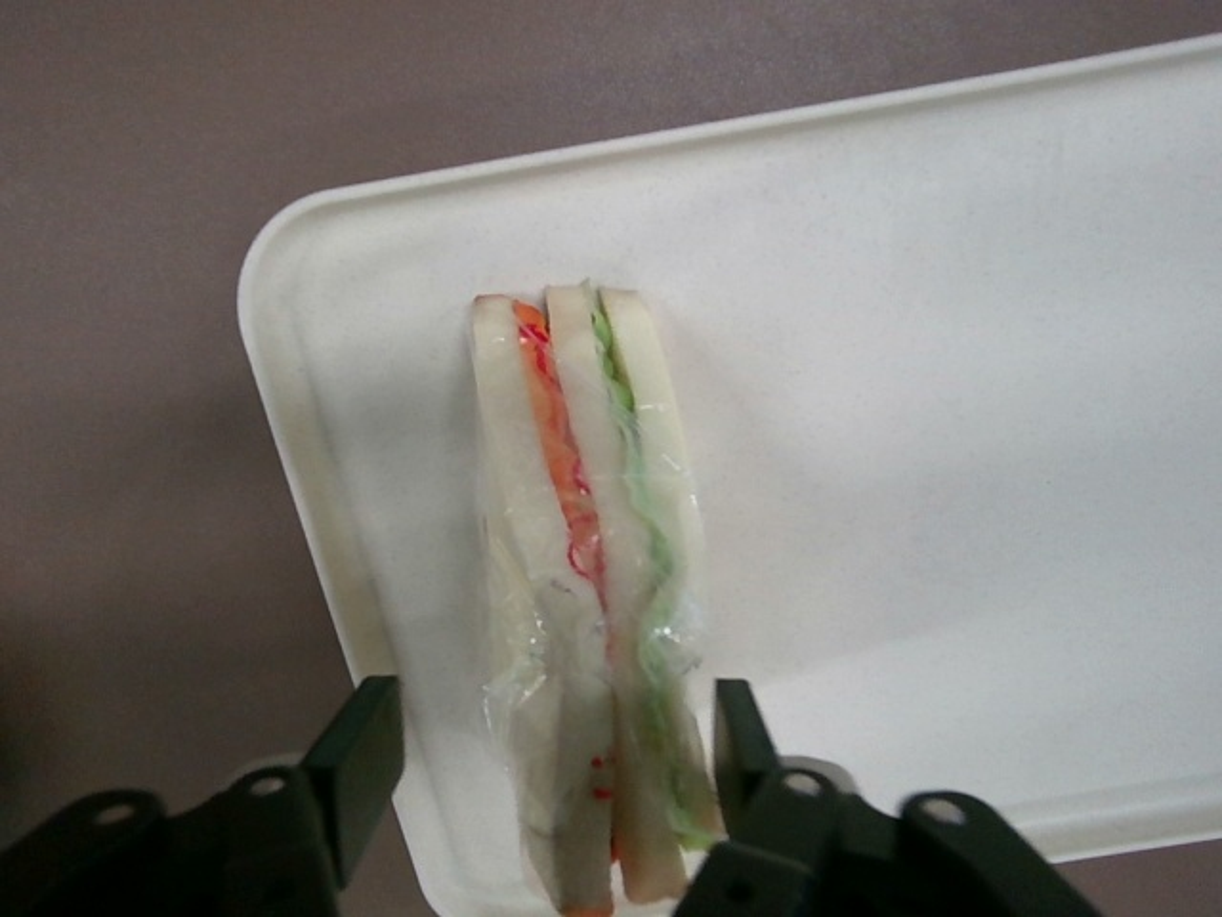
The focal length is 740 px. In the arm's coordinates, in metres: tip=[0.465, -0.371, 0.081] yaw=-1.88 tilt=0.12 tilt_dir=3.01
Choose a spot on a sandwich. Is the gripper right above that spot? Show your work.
Sandwich: pixel (589, 593)
Spot straight below the gripper: (561, 705)
Error right in the image ~ 0.006 m
Error up in the image ~ 0.024 m
Image right, in the arm's axes = (cos(yaw), sin(yaw)) = (cos(-1.88), sin(-1.88)) = (-0.304, -0.953)
Image up, in the arm's axes = (-sin(yaw), cos(yaw)) = (0.953, -0.304)
Move = error right * image right + error up * image up = 0.006 * (-0.304, -0.953) + 0.024 * (0.953, -0.304) = (0.021, -0.013) m
Target = tip + move = (0.465, -0.371) + (0.021, -0.013) = (0.486, -0.384) m
Distance to move = sqrt(0.021**2 + (-0.013)**2) = 0.025 m
Lined up (within 0.02 m)? 0.025 >= 0.02, so no
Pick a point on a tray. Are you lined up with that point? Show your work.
Tray: pixel (955, 383)
Spot straight below the gripper: (561, 705)
Error right in the image ~ 0.117 m
Error up in the image ~ 0.057 m
Image right, in the arm's axes = (cos(yaw), sin(yaw)) = (cos(-1.88), sin(-1.88)) = (-0.304, -0.953)
Image up, in the arm's axes = (-sin(yaw), cos(yaw)) = (0.953, -0.304)
Move = error right * image right + error up * image up = 0.117 * (-0.304, -0.953) + 0.057 * (0.953, -0.304) = (0.019, -0.129) m
Target = tip + move = (0.465, -0.371) + (0.019, -0.129) = (0.484, -0.500) m
Distance to move = sqrt(0.019**2 + (-0.129)**2) = 0.130 m
Lined up (within 0.02 m)? 0.130 >= 0.02, so no
